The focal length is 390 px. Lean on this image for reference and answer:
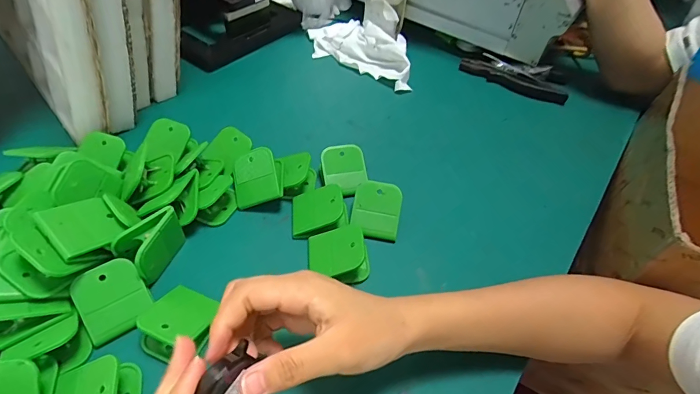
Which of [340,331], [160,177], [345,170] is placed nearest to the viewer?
[340,331]

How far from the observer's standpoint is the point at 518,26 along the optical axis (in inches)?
20.74

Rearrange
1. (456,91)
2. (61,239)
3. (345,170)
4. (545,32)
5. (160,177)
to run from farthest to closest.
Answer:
(456,91)
(545,32)
(345,170)
(160,177)
(61,239)

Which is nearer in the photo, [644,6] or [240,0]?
[644,6]

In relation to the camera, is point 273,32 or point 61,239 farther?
point 273,32

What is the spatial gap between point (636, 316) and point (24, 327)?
45.7cm

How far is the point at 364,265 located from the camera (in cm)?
36.0

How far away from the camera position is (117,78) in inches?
16.09

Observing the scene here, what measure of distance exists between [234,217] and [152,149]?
12.1cm

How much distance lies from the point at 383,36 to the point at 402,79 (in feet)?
0.316

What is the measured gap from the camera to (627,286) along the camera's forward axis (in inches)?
12.36

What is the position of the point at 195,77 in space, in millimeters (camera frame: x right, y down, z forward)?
(-212, -163, 534)

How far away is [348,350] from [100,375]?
0.179 m

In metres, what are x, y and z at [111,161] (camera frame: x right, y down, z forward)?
(-0.244, -0.036, 0.397)

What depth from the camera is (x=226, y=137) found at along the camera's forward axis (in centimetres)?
42.3

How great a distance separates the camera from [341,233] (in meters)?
0.359

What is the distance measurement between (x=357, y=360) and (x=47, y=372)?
0.228 m

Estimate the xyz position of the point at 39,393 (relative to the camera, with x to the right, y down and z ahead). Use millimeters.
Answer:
(-208, 131, 260)

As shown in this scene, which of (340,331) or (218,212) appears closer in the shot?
(340,331)

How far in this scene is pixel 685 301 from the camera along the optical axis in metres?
0.295

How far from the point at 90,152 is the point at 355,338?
345 mm

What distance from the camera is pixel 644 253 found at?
0.328 meters

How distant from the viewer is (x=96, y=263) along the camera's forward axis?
1.022ft
